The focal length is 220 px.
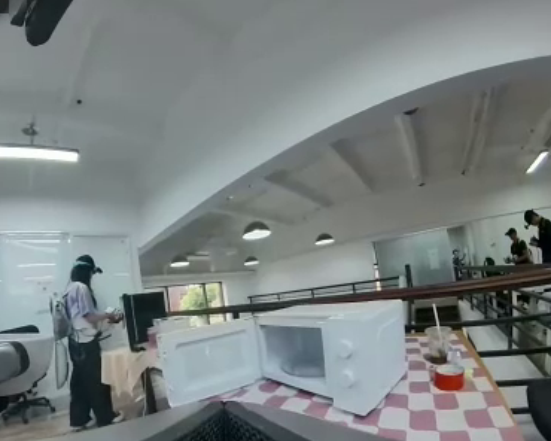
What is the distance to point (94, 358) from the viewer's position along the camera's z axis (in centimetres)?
124.6

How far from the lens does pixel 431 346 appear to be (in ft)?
2.322

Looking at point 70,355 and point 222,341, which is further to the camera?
point 70,355

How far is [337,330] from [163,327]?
168.4 centimetres

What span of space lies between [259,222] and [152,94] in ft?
8.649

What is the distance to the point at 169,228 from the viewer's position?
2.960 metres

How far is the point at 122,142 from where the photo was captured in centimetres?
303.4

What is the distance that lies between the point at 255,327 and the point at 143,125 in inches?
137.20

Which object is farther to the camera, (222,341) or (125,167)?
(125,167)

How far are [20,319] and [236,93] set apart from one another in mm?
3904

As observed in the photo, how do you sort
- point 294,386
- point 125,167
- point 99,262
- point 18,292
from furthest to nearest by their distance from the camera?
point 125,167, point 99,262, point 18,292, point 294,386

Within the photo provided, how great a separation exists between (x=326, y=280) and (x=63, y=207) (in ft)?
21.812

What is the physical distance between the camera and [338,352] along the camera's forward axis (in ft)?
1.569

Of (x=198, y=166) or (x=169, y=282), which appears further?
(x=169, y=282)

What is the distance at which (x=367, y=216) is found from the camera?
6.597 meters

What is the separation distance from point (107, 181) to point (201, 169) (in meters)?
2.173

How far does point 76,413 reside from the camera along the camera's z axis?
0.989 meters

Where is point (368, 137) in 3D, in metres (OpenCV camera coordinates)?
(1.813, -1.641, 4.497)

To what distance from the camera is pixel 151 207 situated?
3286 mm

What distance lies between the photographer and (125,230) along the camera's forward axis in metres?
3.305

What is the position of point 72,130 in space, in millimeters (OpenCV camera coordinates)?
(-2686, -1482, 2418)

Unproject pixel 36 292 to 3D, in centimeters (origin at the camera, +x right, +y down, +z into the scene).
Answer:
(-326.1, 77.2, 191.7)

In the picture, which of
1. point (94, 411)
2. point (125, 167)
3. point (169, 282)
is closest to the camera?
point (94, 411)
